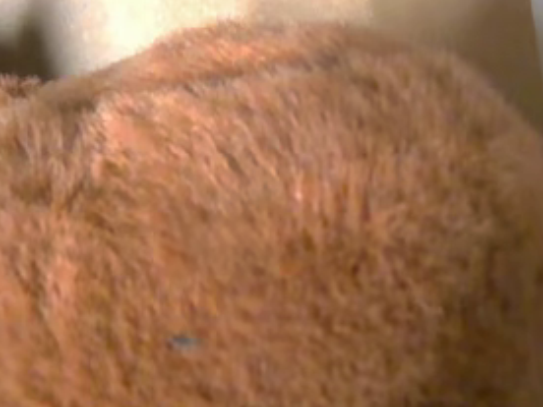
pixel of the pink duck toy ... No pink duck toy in view
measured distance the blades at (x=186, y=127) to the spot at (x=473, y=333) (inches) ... Not visible
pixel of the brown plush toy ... (x=181, y=295)
